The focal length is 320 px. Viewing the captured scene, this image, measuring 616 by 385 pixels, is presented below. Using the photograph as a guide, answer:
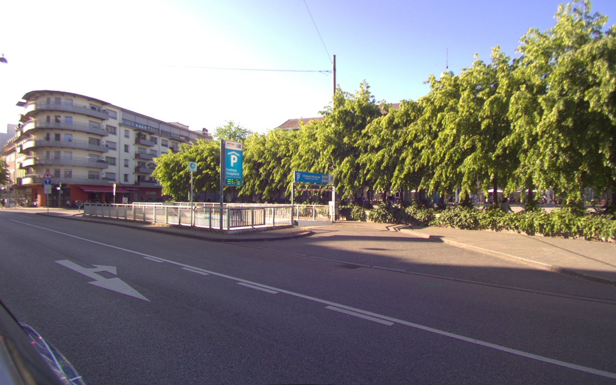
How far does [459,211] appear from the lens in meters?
14.8

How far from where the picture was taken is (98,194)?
5691 cm

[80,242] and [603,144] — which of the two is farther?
[80,242]

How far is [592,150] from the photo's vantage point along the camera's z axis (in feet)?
33.5

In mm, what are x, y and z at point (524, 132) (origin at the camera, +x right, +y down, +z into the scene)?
(7817, -2010, 11314)

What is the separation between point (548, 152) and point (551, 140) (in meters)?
0.62

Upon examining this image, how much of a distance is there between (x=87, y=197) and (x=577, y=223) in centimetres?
6363

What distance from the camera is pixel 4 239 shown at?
12141 mm

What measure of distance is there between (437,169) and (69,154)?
5861cm

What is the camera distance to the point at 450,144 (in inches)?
540

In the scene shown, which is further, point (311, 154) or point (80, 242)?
point (311, 154)

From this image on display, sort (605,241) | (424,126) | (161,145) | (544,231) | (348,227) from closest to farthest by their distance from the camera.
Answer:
1. (605,241)
2. (544,231)
3. (424,126)
4. (348,227)
5. (161,145)

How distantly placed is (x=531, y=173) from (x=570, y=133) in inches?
66.2

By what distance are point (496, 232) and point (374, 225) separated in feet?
19.7

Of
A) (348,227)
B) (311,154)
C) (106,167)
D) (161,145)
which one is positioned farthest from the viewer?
(161,145)

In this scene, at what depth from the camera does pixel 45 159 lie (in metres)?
51.7

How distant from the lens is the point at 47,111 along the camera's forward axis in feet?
165

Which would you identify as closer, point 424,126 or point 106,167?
point 424,126

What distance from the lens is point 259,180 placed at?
28.5 meters

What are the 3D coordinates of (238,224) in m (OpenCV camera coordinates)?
(-2.80, 1.37, 13.77)

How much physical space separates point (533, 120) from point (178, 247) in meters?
13.0

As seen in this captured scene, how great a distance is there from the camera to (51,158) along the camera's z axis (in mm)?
51319

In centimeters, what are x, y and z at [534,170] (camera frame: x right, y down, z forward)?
(819, -71, 1137)
